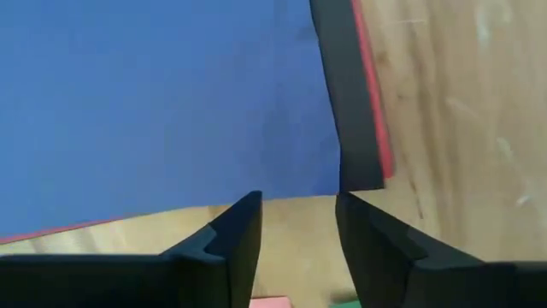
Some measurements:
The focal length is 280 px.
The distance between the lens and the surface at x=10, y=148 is 188 mm.
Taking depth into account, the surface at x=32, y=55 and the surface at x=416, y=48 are 207 mm apart.
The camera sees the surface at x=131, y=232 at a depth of 182 mm.
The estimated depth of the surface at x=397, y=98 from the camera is 113 mm.
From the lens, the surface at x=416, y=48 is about 106 mm away.
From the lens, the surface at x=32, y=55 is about 161 mm away.
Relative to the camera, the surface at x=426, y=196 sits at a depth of 121 mm.
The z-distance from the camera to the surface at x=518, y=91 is 101 mm.
